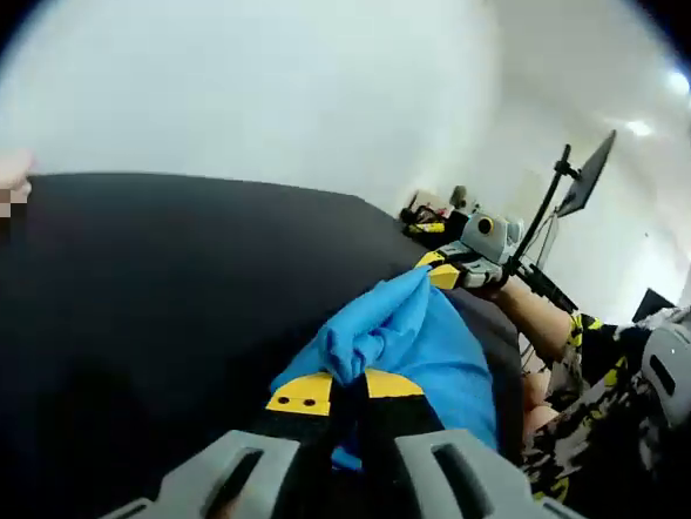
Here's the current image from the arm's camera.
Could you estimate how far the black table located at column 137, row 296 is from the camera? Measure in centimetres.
13.9 centimetres from the camera.
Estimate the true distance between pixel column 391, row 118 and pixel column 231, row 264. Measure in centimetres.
Around 81.5 centimetres.
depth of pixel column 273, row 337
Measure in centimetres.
The camera is 18.1 centimetres from pixel column 273, row 337.
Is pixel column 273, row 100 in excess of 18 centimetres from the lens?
Yes
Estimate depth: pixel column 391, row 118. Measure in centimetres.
I'd say 79.3 centimetres.
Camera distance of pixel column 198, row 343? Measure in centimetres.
Pixel column 198, row 343 sits about 14.1 centimetres away.
